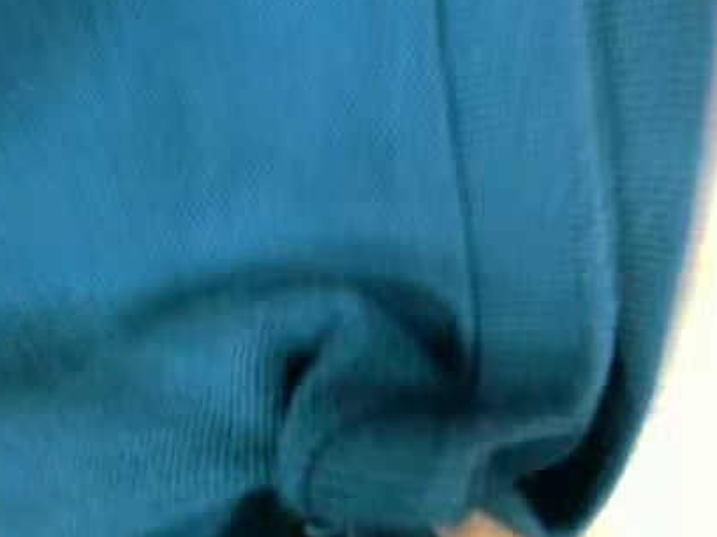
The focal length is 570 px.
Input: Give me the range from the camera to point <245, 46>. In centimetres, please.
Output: 9.2 centimetres
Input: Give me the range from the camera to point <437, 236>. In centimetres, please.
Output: 9.7 centimetres
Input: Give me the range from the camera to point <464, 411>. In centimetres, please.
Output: 9.9 centimetres
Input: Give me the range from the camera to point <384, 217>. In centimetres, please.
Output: 9.6 centimetres
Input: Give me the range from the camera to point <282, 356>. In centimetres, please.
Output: 9.7 centimetres
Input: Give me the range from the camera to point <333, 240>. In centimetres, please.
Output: 9.7 centimetres
